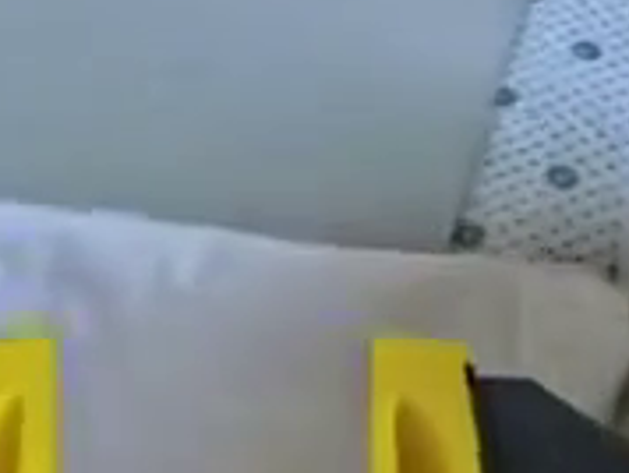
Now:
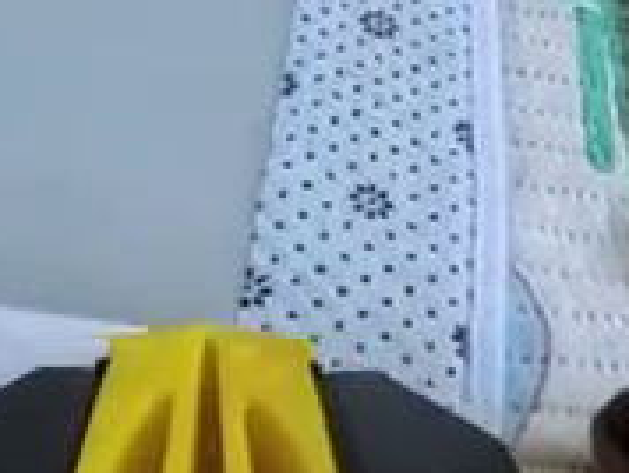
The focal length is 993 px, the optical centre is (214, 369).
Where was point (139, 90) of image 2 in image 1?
[427, 14]
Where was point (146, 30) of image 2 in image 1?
out of view
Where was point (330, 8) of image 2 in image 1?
out of view
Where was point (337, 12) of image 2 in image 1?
out of view
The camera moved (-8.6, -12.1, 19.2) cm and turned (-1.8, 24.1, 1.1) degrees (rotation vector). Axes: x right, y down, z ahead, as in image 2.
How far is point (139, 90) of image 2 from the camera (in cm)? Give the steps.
In image 1: (427, 14)
Lens distortion: too large to triangulate
Estimated depth: about 35.3 cm
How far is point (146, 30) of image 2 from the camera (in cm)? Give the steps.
In image 1: out of view, so can't triangulate
Estimated depth: about 36.8 cm
